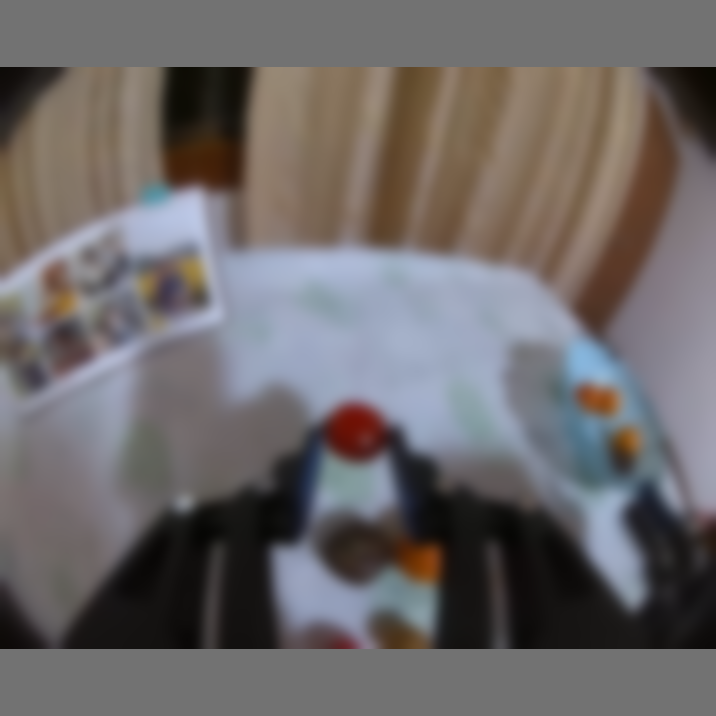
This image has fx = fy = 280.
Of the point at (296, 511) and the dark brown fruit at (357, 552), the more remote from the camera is the dark brown fruit at (357, 552).
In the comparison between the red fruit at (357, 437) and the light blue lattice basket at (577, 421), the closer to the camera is the red fruit.
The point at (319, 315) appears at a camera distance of 29 cm.
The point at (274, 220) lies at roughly 50 cm from the camera.
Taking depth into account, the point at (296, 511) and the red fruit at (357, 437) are 5 cm apart.
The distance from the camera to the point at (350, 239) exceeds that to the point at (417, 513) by 44 cm.
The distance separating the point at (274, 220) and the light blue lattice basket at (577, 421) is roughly 60 cm.
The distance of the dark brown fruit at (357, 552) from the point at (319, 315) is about 22 cm.
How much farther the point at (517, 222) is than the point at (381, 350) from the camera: 35 cm.
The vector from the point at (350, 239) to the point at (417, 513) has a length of 52 cm.
